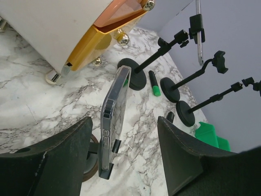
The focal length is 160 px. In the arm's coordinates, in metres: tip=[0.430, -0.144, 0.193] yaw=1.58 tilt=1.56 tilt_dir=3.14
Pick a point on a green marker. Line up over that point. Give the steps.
Green marker: pixel (154, 88)
Where the gripper would land: (114, 126)
Offset right in the image ≈ 0.247 m
Offset up in the image ≈ 0.302 m
Image right, in the arm's axes = (cos(yaw), sin(yaw)) = (cos(1.58), sin(1.58)) = (-0.009, 1.000)
Image up, in the arm's axes = (-sin(yaw), cos(yaw)) = (-1.000, -0.009)
Move = offset right × image right + offset up × image up = 0.247 × (-0.009, 1.000) + 0.302 × (-1.000, -0.009) = (-0.304, 0.244) m
New position = tip + move = (0.430, -0.144) + (-0.304, 0.244) = (0.126, 0.100) m
Length of the move = √((-0.304)² + 0.244²) = 0.390 m
Lined up to begin with (within 0.02 m)? 0.390 ≥ 0.02, so no
